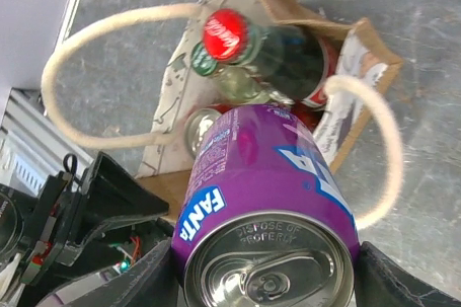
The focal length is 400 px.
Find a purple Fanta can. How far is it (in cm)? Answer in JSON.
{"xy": [265, 229], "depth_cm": 11.7}
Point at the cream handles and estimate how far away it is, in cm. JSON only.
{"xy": [102, 78], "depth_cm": 57.2}
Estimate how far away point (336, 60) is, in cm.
29.8
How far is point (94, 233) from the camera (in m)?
0.286
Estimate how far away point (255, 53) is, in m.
0.226
